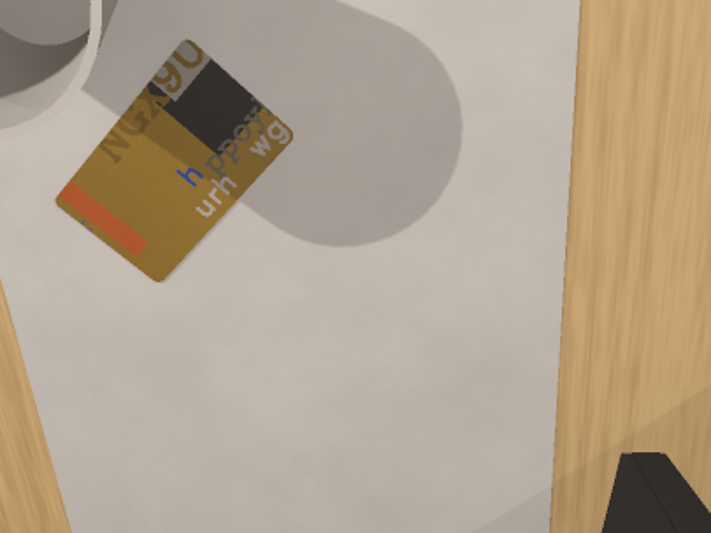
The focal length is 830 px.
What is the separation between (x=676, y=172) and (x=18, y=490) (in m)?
0.32

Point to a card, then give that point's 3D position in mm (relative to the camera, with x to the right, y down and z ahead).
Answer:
[174,162], at (-70, -40, 322)

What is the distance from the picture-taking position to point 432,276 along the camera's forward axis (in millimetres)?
347

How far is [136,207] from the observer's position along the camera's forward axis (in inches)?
12.96

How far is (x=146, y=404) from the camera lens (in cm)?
36.8

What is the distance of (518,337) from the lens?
360 mm

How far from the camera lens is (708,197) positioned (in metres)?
0.34

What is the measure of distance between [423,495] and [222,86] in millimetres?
210

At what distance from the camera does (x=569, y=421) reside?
37.9 centimetres

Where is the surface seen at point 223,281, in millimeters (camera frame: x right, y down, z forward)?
(-55, 6, 345)

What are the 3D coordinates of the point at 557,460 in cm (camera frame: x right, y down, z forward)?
(9.3, 9.0, 38.8)

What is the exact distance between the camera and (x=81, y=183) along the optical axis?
32.4 cm

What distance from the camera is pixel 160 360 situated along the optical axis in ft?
1.18
